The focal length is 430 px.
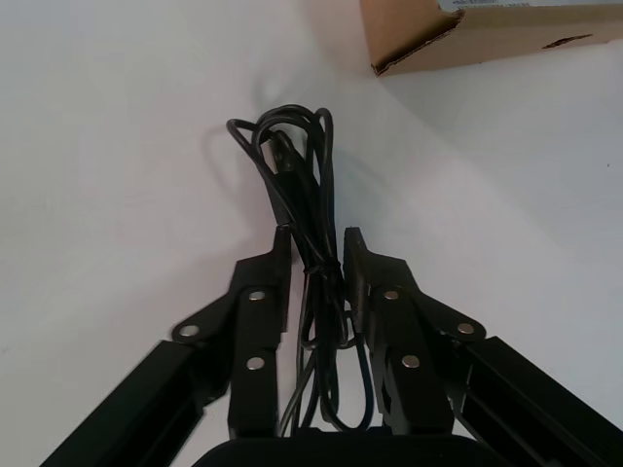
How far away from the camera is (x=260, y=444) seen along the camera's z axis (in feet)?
0.209

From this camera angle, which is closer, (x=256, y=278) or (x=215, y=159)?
(x=256, y=278)

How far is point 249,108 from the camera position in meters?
0.158

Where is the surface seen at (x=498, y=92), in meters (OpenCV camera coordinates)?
(0.081, -0.061, 0.189)

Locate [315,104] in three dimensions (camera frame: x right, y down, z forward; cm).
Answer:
(0.1, -5.0, 16.4)

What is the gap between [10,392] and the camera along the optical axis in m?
0.137

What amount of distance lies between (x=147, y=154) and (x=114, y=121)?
0.049ft

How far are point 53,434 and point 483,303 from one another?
18.1cm

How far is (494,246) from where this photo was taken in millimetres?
194

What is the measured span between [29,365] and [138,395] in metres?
0.090

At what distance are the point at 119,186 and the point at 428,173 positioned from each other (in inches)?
4.76

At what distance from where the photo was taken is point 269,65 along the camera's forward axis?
15.8 centimetres

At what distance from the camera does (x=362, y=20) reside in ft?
0.561

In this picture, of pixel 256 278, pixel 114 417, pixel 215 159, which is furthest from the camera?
pixel 215 159

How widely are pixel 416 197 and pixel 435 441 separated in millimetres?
125

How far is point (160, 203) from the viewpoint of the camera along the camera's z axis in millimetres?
150

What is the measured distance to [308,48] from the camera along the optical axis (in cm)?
16.2

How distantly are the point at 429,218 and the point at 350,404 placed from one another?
85mm

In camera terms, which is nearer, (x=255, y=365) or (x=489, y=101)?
(x=255, y=365)

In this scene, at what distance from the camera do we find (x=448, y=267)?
18.7 centimetres

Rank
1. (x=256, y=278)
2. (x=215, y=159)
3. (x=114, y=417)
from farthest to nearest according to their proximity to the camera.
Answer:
(x=215, y=159) > (x=256, y=278) > (x=114, y=417)

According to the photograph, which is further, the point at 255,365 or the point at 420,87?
the point at 420,87

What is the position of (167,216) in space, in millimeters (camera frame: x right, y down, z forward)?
(-52, -6, 151)
